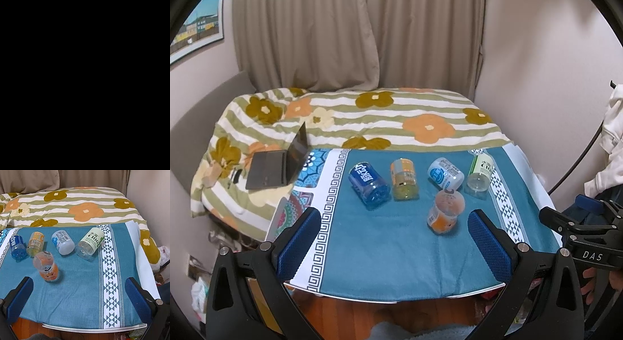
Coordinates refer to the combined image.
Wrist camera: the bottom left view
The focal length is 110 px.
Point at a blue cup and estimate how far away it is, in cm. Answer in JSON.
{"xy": [17, 246], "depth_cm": 35.6}
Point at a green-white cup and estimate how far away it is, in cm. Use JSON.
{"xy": [90, 243], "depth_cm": 34.8}
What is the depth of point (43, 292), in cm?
30.9
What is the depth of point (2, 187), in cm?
118.9
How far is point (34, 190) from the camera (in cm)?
133.6
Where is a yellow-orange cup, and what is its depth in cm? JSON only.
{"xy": [36, 244], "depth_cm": 36.7}
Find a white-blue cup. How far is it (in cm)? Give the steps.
Pixel: (62, 242)
Endpoints: (55, 231), (70, 253)
Size in pixels = √((70 - 55)² + (253 - 231)²) = 27 px
True size ≈ 9.3 cm
Distance = focal length · true size / size in pixels = 110 · 9.3 / 27 = 37.9 cm
